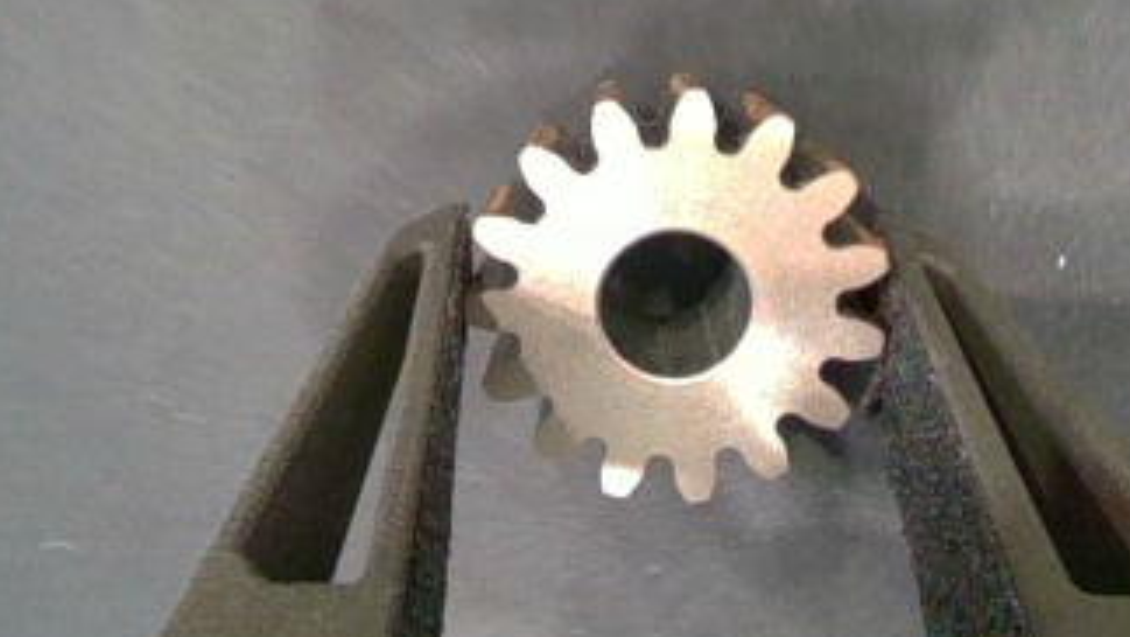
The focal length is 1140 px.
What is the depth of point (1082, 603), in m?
0.076
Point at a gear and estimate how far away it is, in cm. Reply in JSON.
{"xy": [722, 232], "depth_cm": 11.6}
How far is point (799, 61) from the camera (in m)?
0.139
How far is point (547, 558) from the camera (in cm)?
16.5
